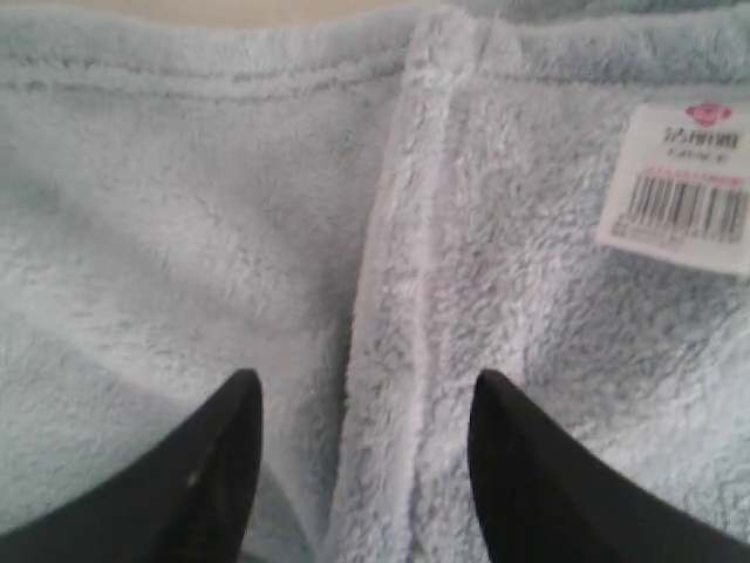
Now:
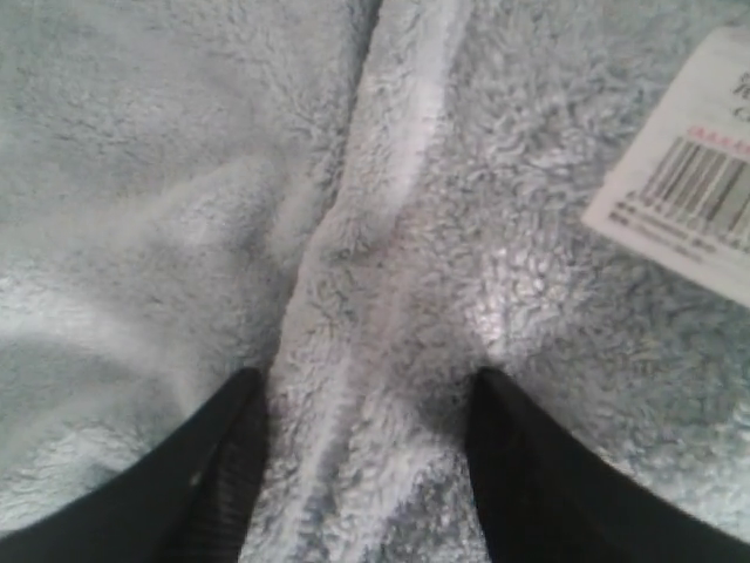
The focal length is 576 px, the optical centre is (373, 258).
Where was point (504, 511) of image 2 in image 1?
on the gripper
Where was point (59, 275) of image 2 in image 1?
hidden
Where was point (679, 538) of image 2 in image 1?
on the gripper
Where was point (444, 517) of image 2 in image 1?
out of view
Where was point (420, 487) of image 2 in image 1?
out of view
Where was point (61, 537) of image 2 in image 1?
on the gripper
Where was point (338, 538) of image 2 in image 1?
out of view
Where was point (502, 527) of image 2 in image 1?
on the gripper
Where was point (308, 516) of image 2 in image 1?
out of view
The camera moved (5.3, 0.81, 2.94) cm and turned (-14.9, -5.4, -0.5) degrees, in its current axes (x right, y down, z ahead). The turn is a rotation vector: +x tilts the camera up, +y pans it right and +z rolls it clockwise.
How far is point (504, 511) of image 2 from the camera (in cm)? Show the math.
Same point in image 1: it moves with the camera, so can't triangulate
Estimated depth ≈ 9.4 cm
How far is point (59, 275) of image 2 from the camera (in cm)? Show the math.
Same point in image 1: hidden, so can't triangulate
Estimated depth ≈ 14.4 cm
